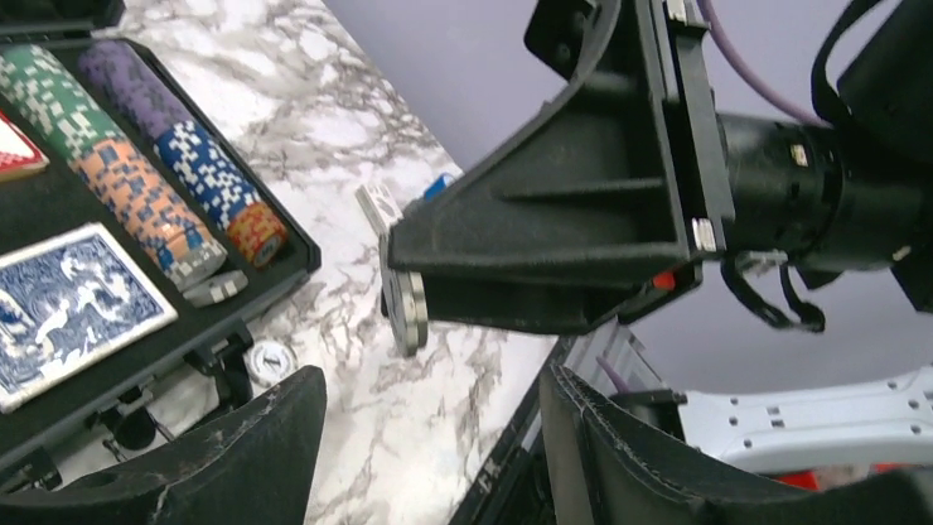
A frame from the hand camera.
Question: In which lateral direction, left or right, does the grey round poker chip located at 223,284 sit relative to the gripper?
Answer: Left.

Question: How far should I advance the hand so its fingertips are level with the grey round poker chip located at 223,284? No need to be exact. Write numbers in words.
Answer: Five inches.

